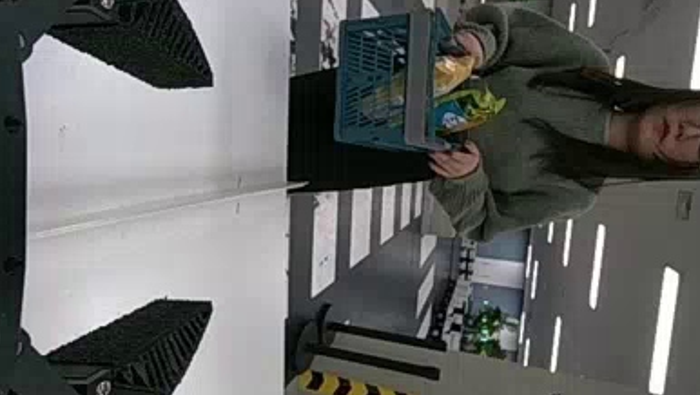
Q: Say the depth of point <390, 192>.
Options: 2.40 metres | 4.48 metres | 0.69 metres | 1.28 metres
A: 4.48 metres
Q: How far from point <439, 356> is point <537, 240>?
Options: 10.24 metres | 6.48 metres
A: 10.24 metres
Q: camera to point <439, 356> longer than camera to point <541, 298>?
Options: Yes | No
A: No
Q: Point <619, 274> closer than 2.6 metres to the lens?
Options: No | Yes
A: No
